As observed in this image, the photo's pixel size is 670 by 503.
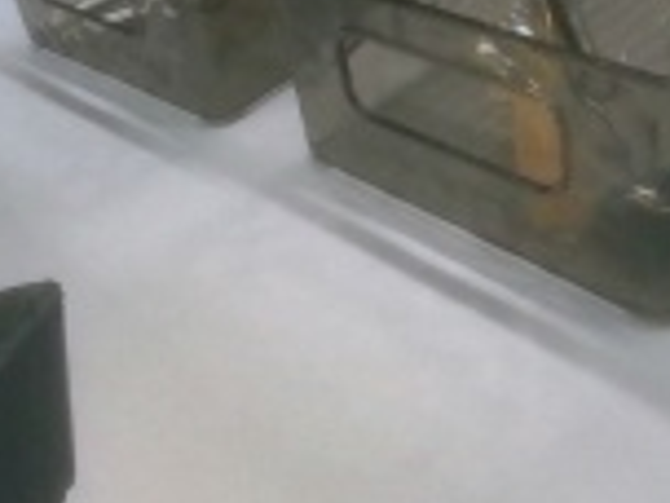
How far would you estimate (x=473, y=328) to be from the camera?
27.1 centimetres

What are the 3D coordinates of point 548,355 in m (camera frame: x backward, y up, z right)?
(-0.259, -0.028, 0.058)

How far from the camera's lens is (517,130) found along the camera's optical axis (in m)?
0.255

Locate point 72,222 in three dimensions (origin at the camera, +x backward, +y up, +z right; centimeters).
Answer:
(-34.1, 1.0, -9.4)

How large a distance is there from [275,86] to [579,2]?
132mm

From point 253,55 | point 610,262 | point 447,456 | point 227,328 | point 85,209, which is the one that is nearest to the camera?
point 447,456

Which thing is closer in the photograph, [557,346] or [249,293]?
[557,346]

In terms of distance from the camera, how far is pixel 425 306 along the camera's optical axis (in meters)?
0.281

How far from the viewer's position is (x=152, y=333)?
29.0 cm

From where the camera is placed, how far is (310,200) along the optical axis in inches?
12.94

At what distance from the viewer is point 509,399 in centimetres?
24.9

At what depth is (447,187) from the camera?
0.295 metres

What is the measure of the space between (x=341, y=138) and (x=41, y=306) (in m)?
0.243

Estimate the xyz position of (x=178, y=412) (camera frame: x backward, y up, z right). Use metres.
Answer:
(-0.263, -0.045, -0.043)

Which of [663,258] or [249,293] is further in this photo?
[249,293]

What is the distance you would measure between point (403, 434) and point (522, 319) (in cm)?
5.1

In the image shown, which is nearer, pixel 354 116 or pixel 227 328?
pixel 227 328

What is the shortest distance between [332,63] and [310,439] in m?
0.121

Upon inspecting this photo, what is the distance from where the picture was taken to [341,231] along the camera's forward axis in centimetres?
31.3

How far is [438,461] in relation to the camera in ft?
0.779

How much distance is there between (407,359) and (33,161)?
0.624 feet

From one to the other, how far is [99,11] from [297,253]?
155 millimetres

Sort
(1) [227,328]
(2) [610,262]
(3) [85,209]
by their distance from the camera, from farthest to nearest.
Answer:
(3) [85,209]
(1) [227,328]
(2) [610,262]
